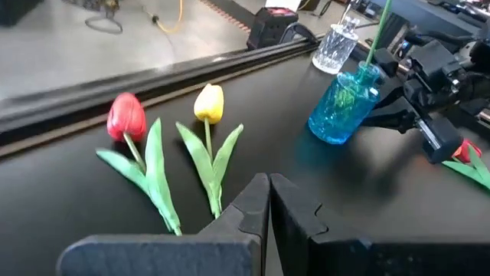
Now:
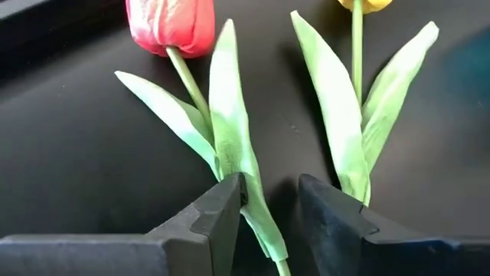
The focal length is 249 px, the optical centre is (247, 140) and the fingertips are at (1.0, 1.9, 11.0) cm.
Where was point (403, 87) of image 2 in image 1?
[230, 146]
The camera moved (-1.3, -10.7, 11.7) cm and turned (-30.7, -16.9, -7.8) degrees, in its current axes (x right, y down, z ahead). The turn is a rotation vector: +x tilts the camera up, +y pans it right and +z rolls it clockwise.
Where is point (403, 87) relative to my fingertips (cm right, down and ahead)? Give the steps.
Match in image 1: (230, 146)
Lens distortion: small
With the camera's turn undone = (230, 146) rotated by (30.7, 16.9, 7.8) degrees = (319, 0)
Disparity in y = 0 - 87 = -87 px
Pixels from centre = 0 - 140 = -140 px
Depth = (focal length * move down - pixels from centre * move ahead) / disparity = (249 * (-10.7) - (-140) * 11.7) / (-87) = (-2664.3 - (-1638)) / (-87) = -1026.3 / (-87) = 11.8 cm
Right of the camera ~ 7.6 cm
Down from the camera ~ -2.5 cm
From the fingertips = (right, down, depth) - fingertips = (7.6, -2.5, 11.8) - (1.0, 1.9, 11.0) = (6.6, -4.4, 0.8) cm
If I closed now, would that point be between the fingertips? no
